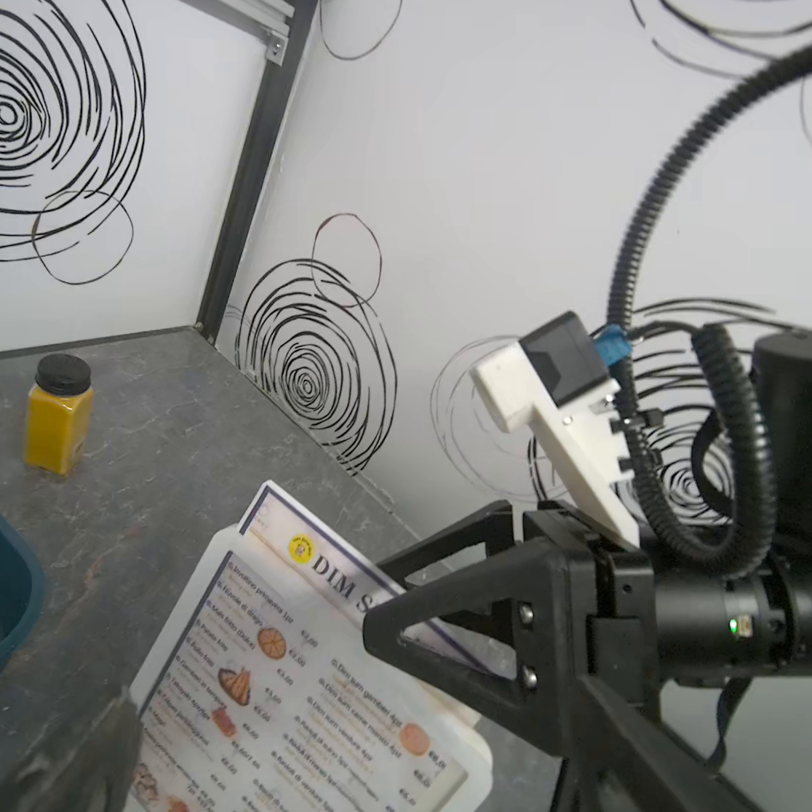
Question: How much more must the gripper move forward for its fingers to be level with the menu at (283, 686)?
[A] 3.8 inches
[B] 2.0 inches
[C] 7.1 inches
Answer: A

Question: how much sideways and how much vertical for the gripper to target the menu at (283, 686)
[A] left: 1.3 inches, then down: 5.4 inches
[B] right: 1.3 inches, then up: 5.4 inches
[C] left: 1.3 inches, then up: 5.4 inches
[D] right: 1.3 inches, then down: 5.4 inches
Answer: A

